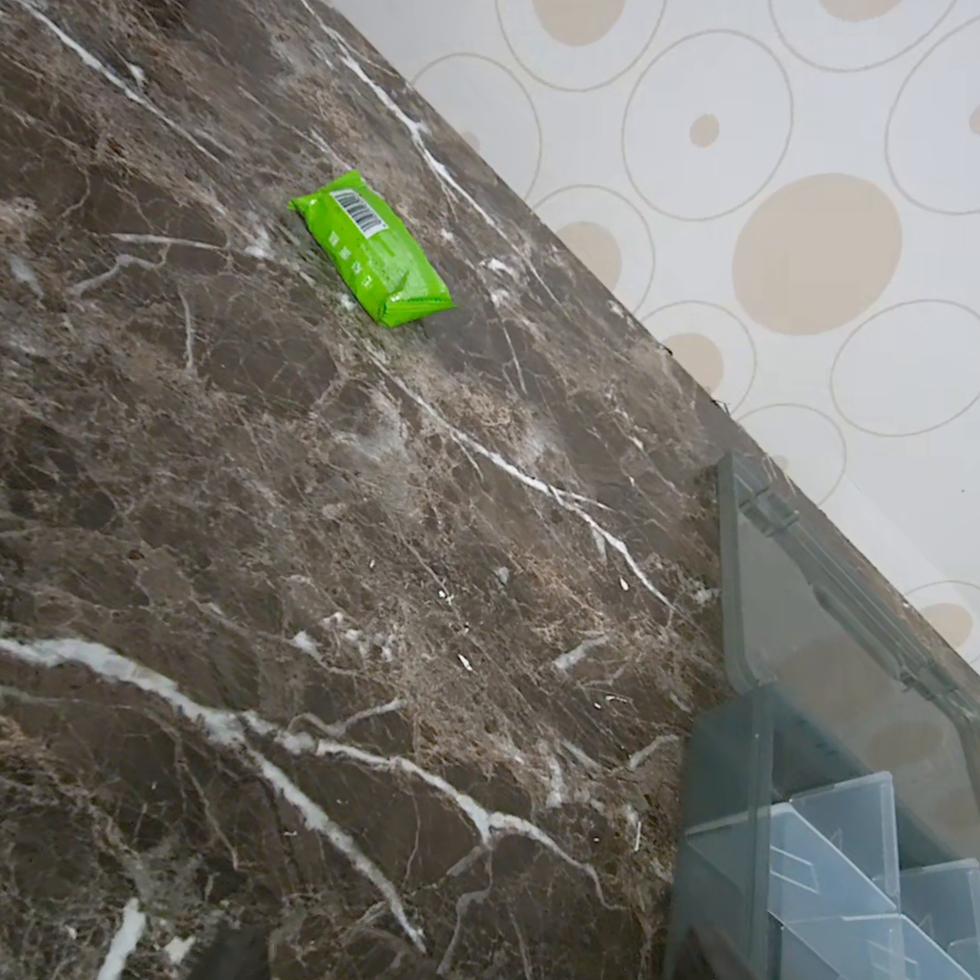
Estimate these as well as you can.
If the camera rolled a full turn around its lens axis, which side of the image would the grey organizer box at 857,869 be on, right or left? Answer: right
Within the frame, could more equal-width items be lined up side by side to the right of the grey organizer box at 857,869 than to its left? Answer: no
